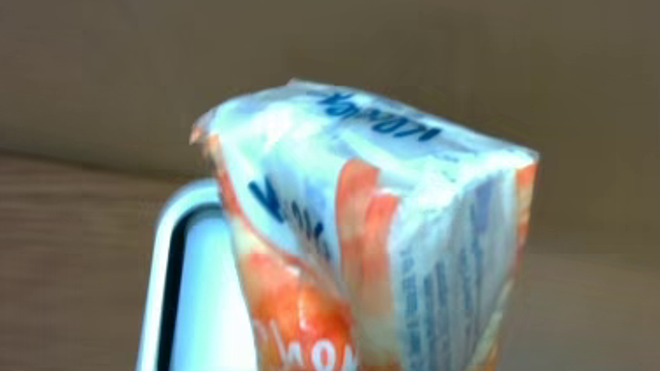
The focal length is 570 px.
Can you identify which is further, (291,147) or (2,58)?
(2,58)

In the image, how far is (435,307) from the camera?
2.88 inches

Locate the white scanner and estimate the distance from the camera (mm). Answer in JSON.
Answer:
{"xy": [200, 338], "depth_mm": 232}

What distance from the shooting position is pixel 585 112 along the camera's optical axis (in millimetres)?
261

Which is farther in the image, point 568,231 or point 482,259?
point 568,231

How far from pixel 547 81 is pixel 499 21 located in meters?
0.039

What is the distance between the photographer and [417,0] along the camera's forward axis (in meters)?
0.236

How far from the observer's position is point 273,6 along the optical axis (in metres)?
0.259

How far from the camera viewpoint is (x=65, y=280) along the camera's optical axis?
0.341 meters

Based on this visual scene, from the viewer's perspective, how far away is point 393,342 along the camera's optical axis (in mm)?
73

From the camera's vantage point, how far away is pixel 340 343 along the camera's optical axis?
9.2 centimetres

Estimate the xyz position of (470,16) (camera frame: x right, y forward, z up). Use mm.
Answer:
(59, 236, 70)

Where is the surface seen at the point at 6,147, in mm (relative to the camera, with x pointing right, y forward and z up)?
(-208, 406, 23)

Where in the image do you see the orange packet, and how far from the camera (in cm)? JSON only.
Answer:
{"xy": [366, 268], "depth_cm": 7.3}

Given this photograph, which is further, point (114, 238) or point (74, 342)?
point (114, 238)

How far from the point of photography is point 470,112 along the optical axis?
11.03 inches

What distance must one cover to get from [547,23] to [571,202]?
0.417ft

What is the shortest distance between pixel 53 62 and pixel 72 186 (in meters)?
0.084

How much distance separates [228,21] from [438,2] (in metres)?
0.097
